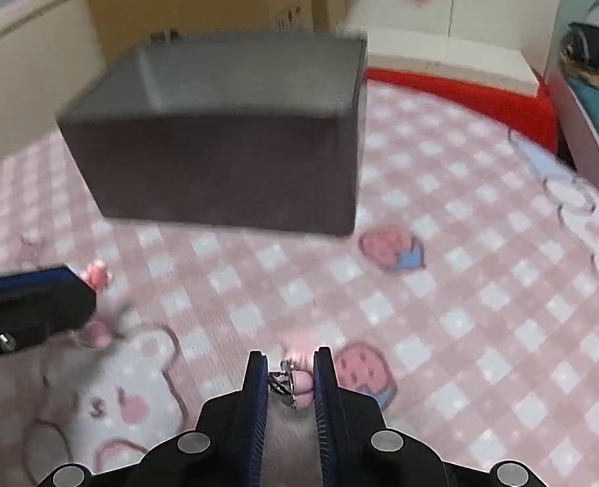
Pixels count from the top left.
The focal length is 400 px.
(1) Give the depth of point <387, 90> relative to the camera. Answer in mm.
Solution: 292mm
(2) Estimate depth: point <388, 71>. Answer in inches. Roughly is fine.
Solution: 44in
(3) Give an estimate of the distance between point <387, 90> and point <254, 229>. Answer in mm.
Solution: 171mm
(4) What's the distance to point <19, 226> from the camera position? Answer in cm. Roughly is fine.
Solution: 22cm
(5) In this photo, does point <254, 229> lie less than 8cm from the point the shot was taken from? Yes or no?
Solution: no
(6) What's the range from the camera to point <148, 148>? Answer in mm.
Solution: 170mm
